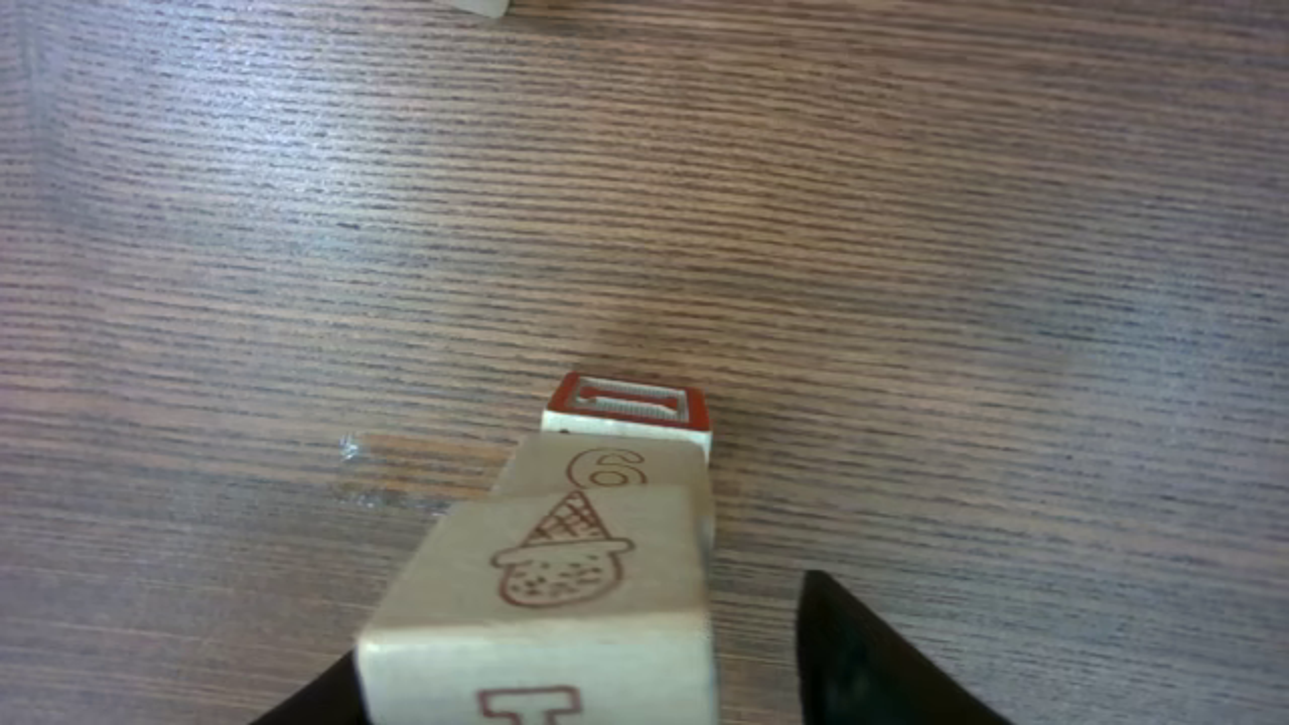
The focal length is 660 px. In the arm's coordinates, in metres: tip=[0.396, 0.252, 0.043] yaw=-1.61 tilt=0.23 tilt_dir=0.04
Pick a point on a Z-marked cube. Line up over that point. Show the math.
Z-marked cube: at (538, 627)
Spot straight below the gripper: (643, 469)
Offset right in the image ≈ -0.008 m
Offset up in the image ≈ 0.018 m (measured in the arm's xy plane; from this camera angle, the point appears below the landing spot)
Image right, in the arm's axes = (cos(yaw), sin(yaw)) = (cos(-1.61), sin(-1.61)) = (-0.039, -0.999)
Image up, in the arm's axes = (-sin(yaw), cos(yaw)) = (0.999, -0.039)
Move = offset right × image right + offset up × image up = -0.008 × (-0.039, -0.999) + 0.018 × (0.999, -0.039) = (0.018, 0.007) m
Target = tip + move = (0.396, 0.252) + (0.018, 0.007) = (0.414, 0.259) m
Distance to move = √(0.018² + 0.007²) = 0.019 m
Lined up before the move (within 0.02 m)? 0.019 < 0.02, so yes
